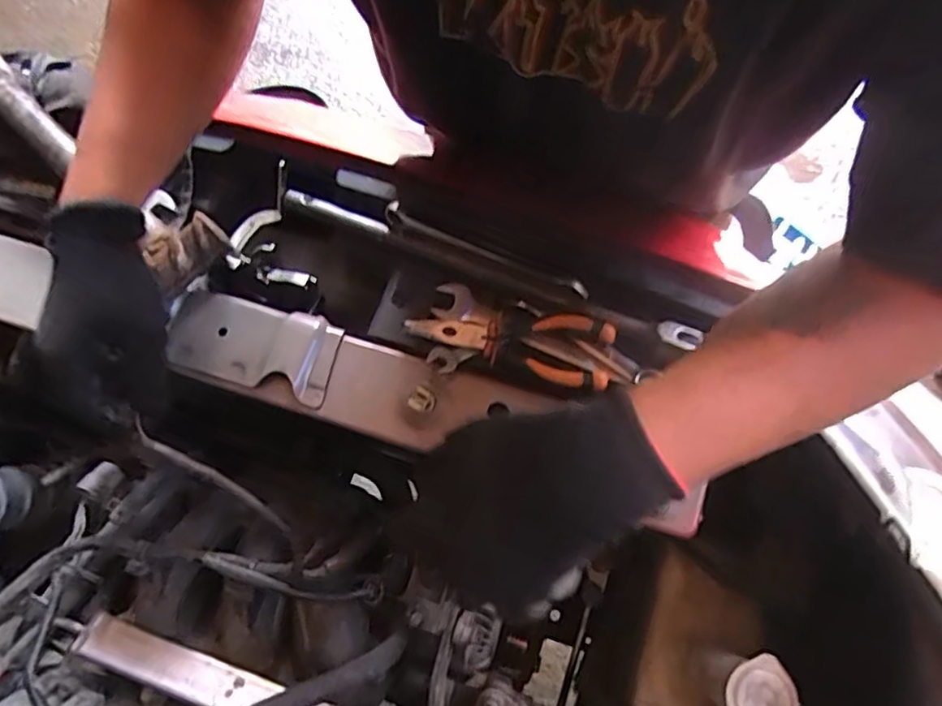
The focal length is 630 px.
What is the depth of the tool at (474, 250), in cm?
49.0
